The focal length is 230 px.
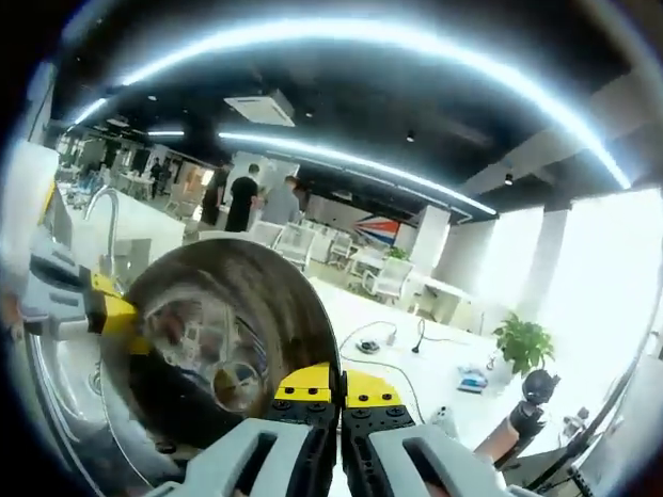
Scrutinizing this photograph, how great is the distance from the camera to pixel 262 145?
4502 millimetres

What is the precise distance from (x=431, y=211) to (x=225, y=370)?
20.192ft

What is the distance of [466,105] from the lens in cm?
178.8

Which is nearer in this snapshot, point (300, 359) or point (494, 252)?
point (300, 359)

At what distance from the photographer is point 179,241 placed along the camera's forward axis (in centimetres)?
180.8

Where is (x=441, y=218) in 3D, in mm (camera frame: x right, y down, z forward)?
(2947, -845, 5555)

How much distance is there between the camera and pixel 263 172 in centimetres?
439.9

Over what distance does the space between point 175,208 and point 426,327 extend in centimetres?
468.5

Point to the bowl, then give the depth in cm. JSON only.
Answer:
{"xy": [222, 335], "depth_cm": 14.4}

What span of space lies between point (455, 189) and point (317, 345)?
495.4 cm

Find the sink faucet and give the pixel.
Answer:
[112,228]

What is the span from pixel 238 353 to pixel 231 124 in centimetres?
501.9

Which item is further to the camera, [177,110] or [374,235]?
[374,235]

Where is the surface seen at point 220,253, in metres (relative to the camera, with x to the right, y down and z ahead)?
(-0.079, 0.003, 0.147)

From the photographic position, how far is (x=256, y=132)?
413.0cm

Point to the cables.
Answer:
(417, 348)

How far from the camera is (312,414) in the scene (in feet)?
0.202

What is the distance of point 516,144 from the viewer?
1891 millimetres

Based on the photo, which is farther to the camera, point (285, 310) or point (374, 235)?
point (374, 235)

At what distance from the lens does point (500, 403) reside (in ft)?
1.703
